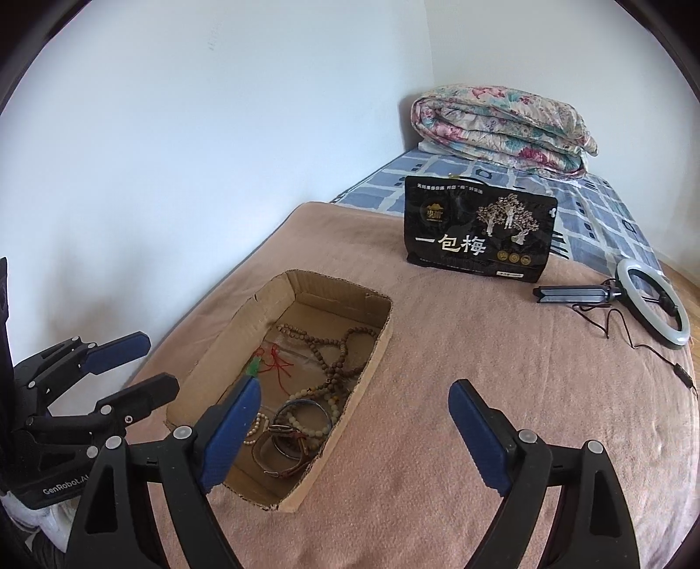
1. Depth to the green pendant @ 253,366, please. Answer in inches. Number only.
12.9
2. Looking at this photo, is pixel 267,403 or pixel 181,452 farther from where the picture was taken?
pixel 267,403
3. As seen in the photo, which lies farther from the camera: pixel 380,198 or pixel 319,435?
pixel 380,198
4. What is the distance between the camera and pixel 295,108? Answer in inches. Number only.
18.8
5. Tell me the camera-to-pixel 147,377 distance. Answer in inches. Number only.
13.1
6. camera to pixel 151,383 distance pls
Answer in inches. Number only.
4.4
